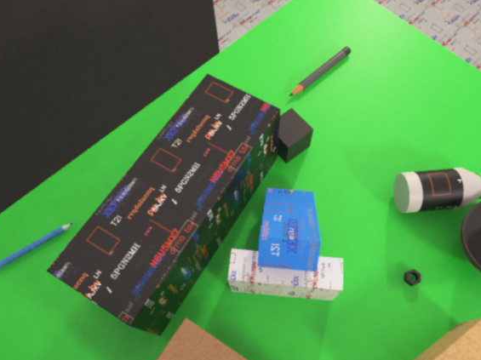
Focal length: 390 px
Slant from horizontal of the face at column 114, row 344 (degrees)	0
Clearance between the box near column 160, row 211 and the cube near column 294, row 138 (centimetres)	0.5
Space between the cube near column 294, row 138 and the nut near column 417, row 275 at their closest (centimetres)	19.2
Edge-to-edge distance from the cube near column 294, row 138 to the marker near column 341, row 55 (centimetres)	4.4
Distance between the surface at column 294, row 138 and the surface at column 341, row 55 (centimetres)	17.5
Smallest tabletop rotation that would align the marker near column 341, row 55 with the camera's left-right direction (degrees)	42
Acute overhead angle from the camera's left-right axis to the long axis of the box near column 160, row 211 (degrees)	58
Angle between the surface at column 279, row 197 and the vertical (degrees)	46
